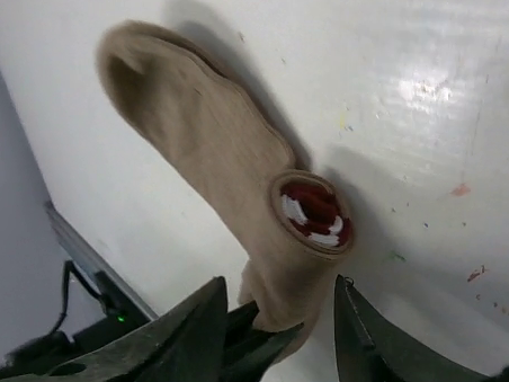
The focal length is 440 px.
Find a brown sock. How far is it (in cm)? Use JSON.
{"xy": [171, 90], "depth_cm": 20.8}
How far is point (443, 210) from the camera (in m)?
0.14
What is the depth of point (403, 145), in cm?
13.6
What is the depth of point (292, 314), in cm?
17.5
